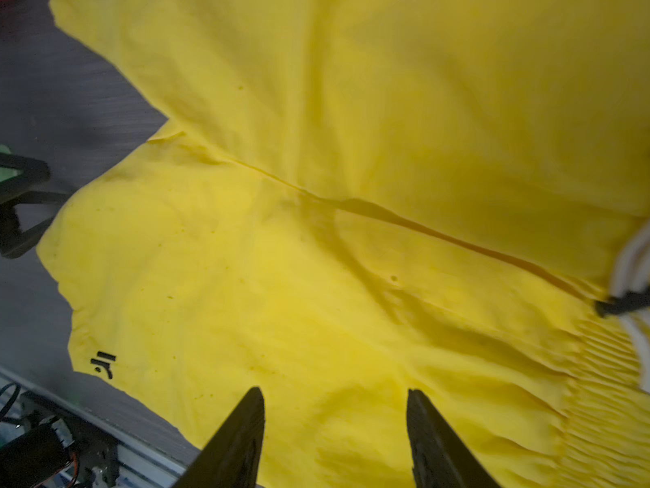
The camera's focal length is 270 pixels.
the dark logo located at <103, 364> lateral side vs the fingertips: Left.
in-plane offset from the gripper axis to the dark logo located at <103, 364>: 26cm to the left / 16cm down.
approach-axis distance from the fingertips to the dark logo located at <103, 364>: 16cm.
